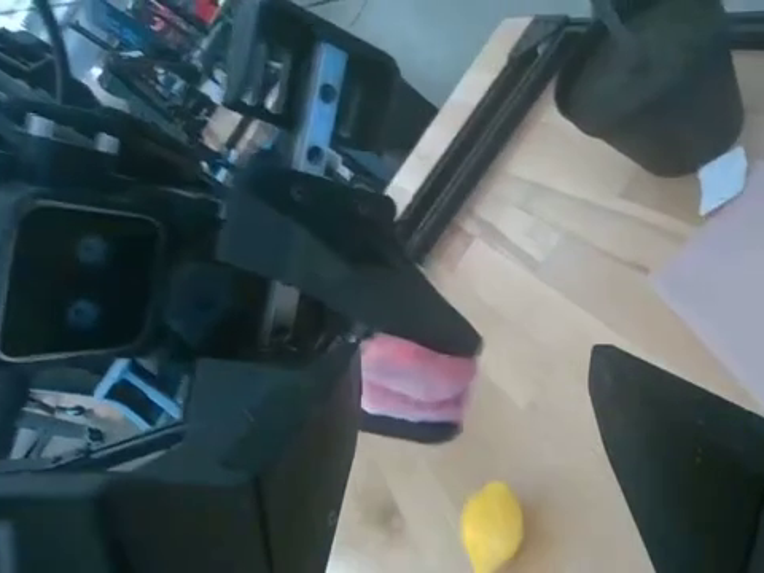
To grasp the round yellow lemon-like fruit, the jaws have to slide right.
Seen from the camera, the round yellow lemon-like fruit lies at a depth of 35 cm.
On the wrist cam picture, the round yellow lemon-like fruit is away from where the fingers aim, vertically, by 21 cm down.
